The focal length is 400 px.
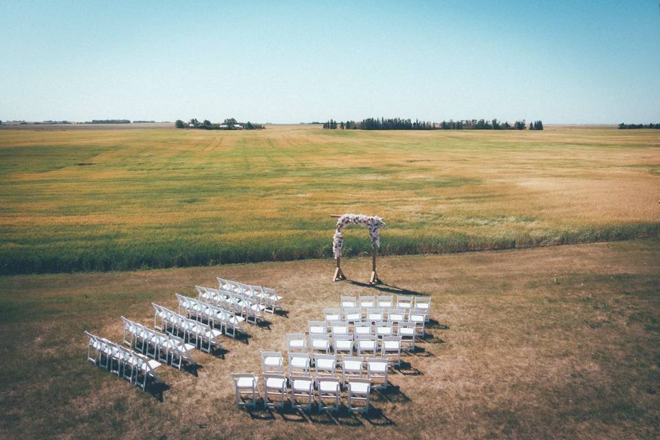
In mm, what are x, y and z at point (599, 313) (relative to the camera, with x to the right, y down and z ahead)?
(11412, 3979, 17000)

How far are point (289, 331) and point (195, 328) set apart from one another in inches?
141

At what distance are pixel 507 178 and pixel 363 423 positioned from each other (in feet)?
152

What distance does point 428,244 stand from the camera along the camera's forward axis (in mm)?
26172

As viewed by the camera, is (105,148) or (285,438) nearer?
(285,438)

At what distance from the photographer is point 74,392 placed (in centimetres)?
1202

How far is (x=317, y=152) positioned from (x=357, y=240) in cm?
5407

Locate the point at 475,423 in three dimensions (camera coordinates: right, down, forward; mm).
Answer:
(3856, 5388, 10633)

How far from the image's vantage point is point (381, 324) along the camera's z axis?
51.3 feet

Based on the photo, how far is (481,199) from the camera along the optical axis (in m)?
40.1

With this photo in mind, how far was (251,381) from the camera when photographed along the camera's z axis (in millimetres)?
11570

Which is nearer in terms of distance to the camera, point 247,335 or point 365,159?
point 247,335

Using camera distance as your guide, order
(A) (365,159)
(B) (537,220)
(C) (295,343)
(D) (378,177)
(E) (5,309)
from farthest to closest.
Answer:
(A) (365,159)
(D) (378,177)
(B) (537,220)
(E) (5,309)
(C) (295,343)

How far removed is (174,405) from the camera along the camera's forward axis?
1148 centimetres

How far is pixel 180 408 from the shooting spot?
11344 millimetres

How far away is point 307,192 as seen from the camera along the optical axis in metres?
43.2

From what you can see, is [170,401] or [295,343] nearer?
[170,401]

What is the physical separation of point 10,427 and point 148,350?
446 cm

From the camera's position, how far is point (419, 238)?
1066 inches

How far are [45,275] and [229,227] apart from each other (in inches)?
456

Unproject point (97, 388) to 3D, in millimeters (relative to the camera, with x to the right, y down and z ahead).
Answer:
(-7103, 5145, 12273)

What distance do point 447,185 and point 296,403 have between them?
39.4 meters

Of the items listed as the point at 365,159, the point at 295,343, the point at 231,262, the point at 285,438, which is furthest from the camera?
the point at 365,159
